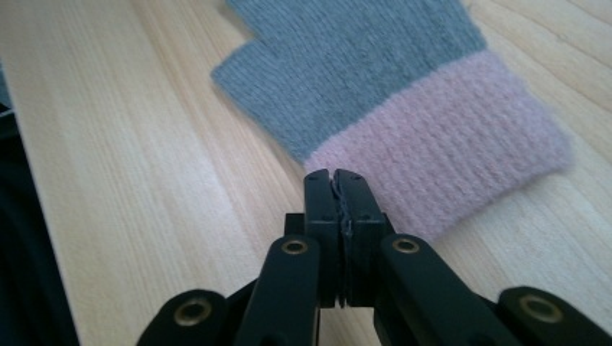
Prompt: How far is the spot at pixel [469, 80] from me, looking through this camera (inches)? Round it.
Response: 5 in or so.

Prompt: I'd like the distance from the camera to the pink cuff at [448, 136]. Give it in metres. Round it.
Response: Around 0.11 m.

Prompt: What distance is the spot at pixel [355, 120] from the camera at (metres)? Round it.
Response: It's 0.12 m away.

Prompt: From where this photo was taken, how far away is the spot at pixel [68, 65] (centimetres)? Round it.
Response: Somewhere near 17 cm.

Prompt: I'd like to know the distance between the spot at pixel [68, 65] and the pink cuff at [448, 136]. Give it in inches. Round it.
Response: Close to 8 in.

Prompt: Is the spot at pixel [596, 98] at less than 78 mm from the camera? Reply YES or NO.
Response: NO

